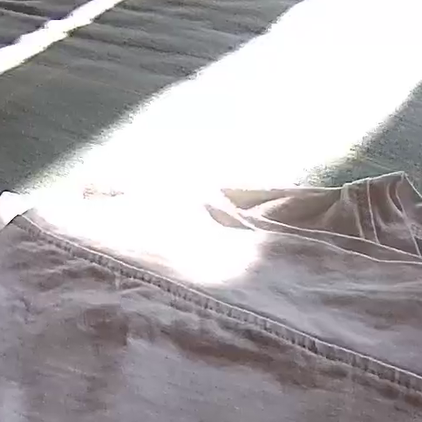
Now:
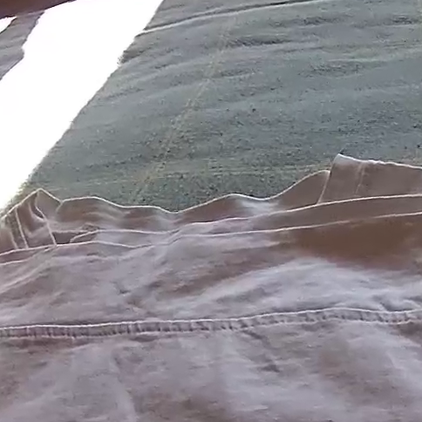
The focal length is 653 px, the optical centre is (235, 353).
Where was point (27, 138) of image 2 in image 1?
[353, 87]
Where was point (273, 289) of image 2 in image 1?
out of view
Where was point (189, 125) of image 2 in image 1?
out of view
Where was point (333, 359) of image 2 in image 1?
out of view
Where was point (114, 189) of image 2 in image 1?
out of view
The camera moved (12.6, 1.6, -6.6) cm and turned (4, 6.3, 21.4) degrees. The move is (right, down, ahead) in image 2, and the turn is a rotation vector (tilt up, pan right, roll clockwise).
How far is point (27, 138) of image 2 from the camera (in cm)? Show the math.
Match in image 1: (353, 87)
Lens distortion: too large to triangulate
Estimated depth ~ 44.6 cm
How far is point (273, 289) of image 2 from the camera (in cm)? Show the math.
Match in image 1: out of view, so can't triangulate
Estimated depth ~ 26.7 cm
